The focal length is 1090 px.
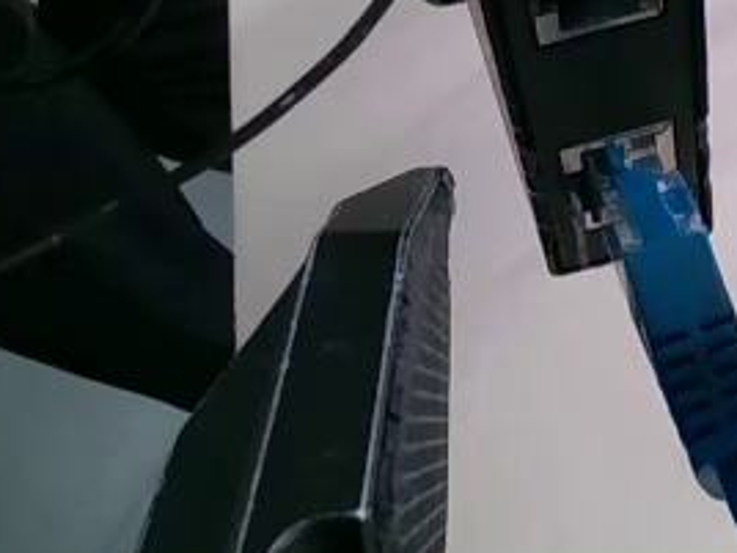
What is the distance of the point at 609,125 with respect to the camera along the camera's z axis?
10.5 centimetres

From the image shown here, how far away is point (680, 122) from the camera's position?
105 millimetres

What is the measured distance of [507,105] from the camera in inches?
4.12

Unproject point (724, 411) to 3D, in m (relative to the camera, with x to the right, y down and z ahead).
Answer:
(0.028, 0.011, 0.085)

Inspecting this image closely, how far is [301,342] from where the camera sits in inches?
2.81

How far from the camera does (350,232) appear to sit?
81 mm

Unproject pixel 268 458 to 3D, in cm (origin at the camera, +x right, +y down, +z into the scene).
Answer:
(-0.5, 1.0, 6.5)

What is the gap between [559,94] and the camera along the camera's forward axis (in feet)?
0.334

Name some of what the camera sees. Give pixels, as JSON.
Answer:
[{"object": "blue ethernet cable", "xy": [699, 345]}]

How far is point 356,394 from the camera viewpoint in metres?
0.067

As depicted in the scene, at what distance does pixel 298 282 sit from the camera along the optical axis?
77mm
